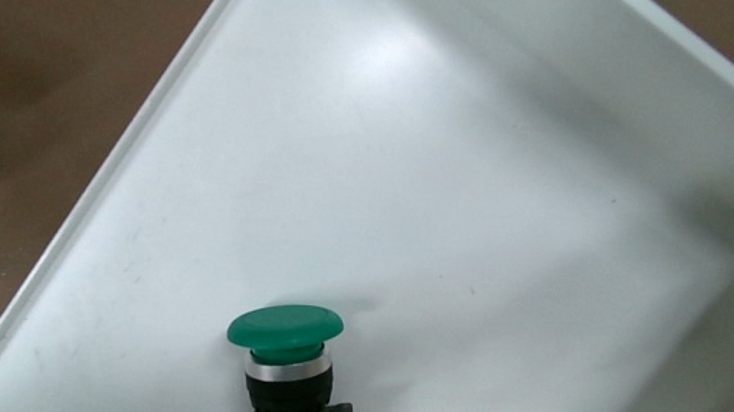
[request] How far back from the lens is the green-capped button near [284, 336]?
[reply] 16.8 cm
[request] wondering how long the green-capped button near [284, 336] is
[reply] 3.4 cm
